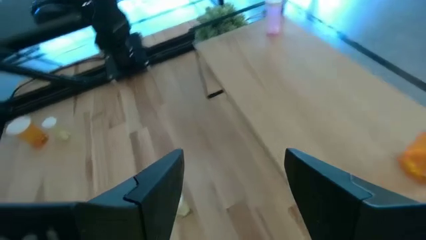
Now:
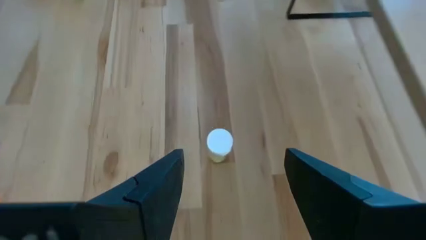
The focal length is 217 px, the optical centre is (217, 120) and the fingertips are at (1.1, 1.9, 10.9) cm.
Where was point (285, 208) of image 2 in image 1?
[242, 229]
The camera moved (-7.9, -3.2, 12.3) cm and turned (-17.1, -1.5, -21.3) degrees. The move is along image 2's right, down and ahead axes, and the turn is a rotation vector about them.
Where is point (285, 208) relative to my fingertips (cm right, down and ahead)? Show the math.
Match in image 1: (242, 229)
Lens distortion: small
Without the rotation = (242, 229) rotated by (17.1, 1.5, 21.3) degrees = (219, 160)
Shift in x = 219 - 285 = -66 px
Pixels from centre = 219 - 217 = 2 px
Depth = (focal length · move right - pixels from centre · move ahead) / shift = (217 · (-7.9) - 2 · 12.3) / (-66) = (-1714.3 - 24.6) / (-66) = -1738.9 / (-66) = 26.3 cm
Right of the camera = (x - centre x) · depth / focal length = (285 - 217) · 26.3 / 217 = 8.2 cm
Down from the camera = (y - centre y) · depth / focal length = (208 - 120) · 26.3 / 217 = 10.7 cm
From the fingertips = (right, down, depth) - fingertips = (8.2, 10.7, 26.3) - (1.1, 1.9, 10.9) = (7.1, 8.8, 15.4) cm
Between the fingers? no
